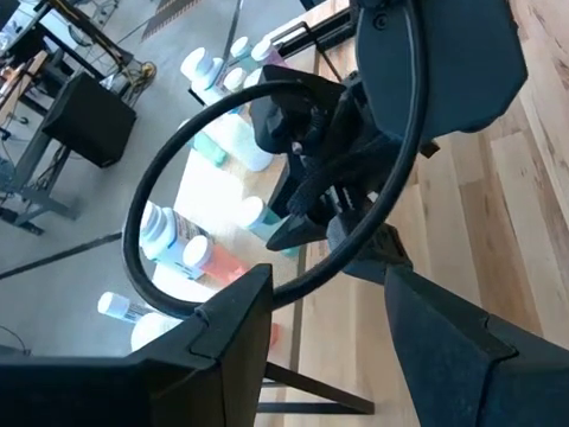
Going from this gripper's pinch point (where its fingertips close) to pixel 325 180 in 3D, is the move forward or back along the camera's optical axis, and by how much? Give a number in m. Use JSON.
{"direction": "forward", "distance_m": 0.111}

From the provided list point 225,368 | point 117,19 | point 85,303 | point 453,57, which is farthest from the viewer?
point 117,19

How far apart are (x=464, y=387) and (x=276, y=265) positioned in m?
0.275

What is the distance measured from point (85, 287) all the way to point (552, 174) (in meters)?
2.639

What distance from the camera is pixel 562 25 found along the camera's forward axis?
1.513 feet

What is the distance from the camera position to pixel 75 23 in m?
3.624

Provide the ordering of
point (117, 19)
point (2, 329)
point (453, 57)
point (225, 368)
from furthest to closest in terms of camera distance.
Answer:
point (117, 19) → point (2, 329) → point (453, 57) → point (225, 368)

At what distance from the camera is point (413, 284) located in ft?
0.293

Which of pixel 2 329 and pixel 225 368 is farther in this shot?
pixel 2 329

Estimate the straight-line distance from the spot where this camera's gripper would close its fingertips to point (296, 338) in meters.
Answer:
0.200

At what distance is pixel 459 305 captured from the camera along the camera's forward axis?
0.255 ft

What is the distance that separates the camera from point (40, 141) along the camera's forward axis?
10.312 feet

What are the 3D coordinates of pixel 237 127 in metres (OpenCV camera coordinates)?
(-0.047, -0.087, 0.391)

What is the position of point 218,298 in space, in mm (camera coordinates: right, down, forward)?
(-14, 18, 82)

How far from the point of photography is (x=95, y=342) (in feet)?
6.930

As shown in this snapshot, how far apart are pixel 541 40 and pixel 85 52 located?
450.1 cm

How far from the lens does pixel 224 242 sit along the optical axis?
15.53 inches

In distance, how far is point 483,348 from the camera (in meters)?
0.060

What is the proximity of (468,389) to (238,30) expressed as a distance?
11.588 ft

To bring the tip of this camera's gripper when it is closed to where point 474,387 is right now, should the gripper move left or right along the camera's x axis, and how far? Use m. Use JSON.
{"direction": "right", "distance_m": 0.016}

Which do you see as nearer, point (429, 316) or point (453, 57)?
point (429, 316)

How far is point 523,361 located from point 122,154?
3505 millimetres

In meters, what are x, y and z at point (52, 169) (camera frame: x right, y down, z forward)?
(-1.933, -0.372, 3.276)

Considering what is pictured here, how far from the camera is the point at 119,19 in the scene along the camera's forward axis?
4719 millimetres

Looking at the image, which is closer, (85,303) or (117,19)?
(85,303)

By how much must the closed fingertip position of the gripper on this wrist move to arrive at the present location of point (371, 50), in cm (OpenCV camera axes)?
(2.1, -8.7, 4.8)

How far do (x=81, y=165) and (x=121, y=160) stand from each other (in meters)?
0.742
